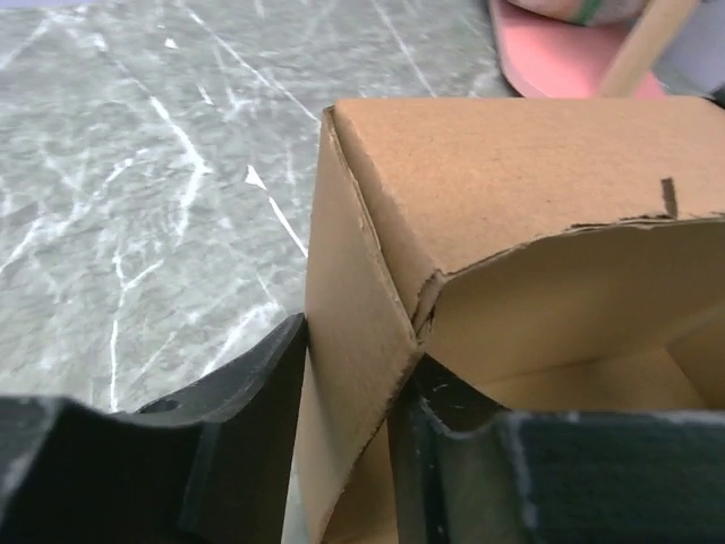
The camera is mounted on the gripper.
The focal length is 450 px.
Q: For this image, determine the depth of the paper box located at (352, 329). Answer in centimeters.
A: 11 centimeters
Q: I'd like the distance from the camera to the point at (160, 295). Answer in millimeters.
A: 263 millimeters
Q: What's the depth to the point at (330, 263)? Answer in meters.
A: 0.12 meters
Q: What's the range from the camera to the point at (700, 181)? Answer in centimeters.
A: 10 centimeters
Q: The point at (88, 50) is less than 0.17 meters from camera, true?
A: nope
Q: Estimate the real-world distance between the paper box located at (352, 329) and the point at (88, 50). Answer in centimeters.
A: 43 centimeters
